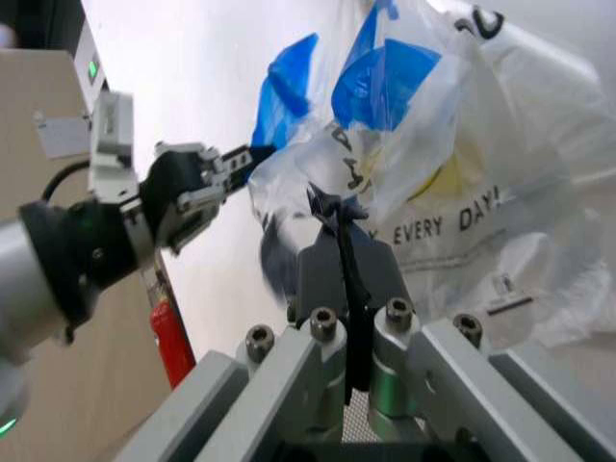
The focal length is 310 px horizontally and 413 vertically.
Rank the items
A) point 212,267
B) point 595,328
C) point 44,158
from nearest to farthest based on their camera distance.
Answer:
point 595,328, point 212,267, point 44,158

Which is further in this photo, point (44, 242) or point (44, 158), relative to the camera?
point (44, 158)

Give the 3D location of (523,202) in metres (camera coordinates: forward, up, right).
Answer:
(0.329, 0.025, 0.231)

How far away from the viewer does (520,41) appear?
306 millimetres

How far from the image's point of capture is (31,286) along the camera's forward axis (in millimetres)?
187

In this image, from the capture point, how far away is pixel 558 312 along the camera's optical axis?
321 millimetres

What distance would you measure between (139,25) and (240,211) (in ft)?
1.513

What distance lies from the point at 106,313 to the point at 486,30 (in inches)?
84.69

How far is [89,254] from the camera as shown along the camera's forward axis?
20.7 centimetres

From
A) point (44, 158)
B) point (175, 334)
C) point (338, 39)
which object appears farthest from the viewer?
point (44, 158)

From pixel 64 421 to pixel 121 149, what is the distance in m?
1.926

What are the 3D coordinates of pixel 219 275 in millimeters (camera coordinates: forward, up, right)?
(770, -76, -207)

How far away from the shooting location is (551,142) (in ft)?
1.010

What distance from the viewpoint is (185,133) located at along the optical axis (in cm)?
74.9

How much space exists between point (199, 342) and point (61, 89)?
2.141m

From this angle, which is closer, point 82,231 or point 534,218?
point 82,231

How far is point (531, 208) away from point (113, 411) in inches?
82.68

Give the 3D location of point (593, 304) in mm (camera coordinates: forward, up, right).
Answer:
(302, -51, 280)

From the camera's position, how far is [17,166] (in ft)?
6.061

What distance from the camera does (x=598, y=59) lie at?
12.23 inches

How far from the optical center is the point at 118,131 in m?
0.237

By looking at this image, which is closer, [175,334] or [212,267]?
[212,267]
